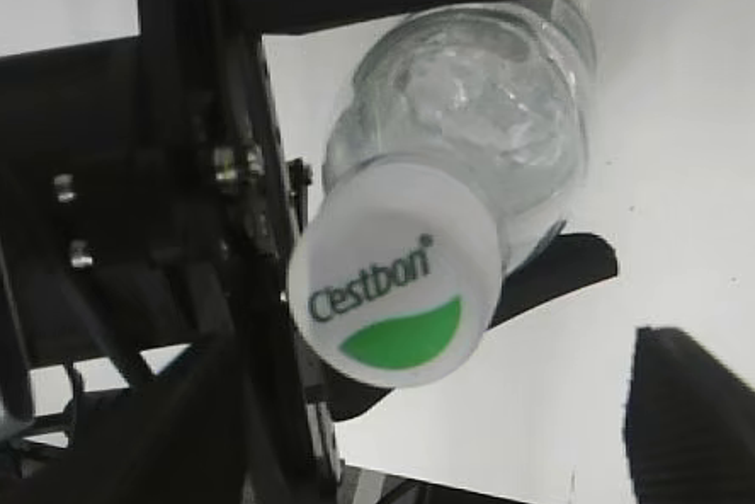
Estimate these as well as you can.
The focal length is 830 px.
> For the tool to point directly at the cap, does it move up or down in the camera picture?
Up.
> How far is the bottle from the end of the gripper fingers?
6.8 cm.
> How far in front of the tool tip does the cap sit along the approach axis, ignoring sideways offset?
0.6 cm.
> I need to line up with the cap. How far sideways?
Left: 0.6 cm.
